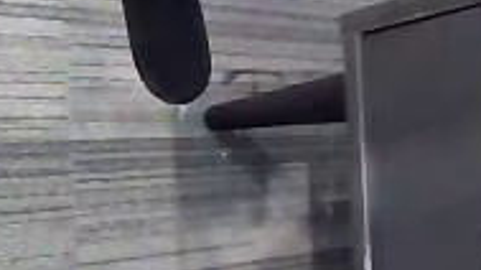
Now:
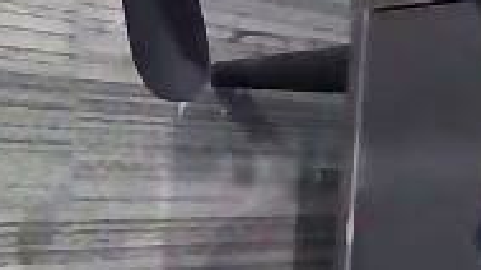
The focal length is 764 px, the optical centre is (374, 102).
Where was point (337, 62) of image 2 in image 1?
[334, 91]
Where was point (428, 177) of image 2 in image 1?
[442, 199]
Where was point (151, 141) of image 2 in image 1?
[154, 194]
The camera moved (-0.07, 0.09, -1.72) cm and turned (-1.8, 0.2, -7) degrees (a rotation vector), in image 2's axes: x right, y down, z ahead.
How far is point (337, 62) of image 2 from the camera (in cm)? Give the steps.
Same point in image 1: (334, 91)
Lens distortion: small
Corrected for the turn = (334, 91) rotated by (1.8, -0.2, 7) degrees = (334, 62)
Disparity in x = 334 - 337 = -3 px, too small to triangulate
Estimated depth: about 58.3 cm
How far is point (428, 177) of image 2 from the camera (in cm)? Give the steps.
Same point in image 1: (442, 199)
Lens distortion: small
Corrected for the turn = (442, 199) rotated by (1.8, -0.2, 7) degrees = (428, 182)
Disparity in y = 182 - 177 = 5 px, too small to triangulate
Estimated depth: about 43.7 cm
